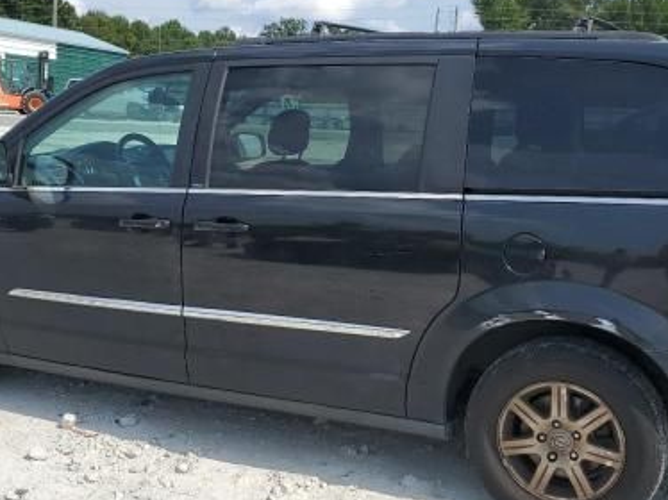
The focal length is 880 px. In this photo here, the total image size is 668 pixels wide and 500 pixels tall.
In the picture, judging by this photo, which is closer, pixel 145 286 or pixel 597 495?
pixel 597 495

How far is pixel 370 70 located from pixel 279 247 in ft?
2.77

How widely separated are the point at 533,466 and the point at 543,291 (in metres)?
0.73

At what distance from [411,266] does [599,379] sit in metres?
0.84

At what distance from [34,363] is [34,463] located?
657 millimetres

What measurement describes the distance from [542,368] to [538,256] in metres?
0.43

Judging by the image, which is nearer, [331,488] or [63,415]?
[331,488]

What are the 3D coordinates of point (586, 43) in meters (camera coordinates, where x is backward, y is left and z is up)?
(-3.42, -0.99, 0.81)

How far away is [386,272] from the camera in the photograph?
11.7ft

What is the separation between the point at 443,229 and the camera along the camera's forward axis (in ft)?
11.3

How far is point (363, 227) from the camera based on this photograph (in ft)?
11.8

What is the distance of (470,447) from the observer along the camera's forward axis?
11.7 feet

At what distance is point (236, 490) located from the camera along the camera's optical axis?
12.4 feet

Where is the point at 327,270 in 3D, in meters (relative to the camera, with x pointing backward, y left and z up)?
(-3.69, 0.02, -0.09)

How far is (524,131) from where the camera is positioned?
343 cm

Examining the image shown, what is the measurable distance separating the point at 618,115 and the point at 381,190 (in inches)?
38.3

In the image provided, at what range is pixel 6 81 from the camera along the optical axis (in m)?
40.2

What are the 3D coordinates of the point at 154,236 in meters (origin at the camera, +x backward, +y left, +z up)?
(-4.05, 0.81, 0.06)

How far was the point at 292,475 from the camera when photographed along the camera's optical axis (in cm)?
393

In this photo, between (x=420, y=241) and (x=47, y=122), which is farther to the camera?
(x=47, y=122)

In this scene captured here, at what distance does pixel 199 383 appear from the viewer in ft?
13.5
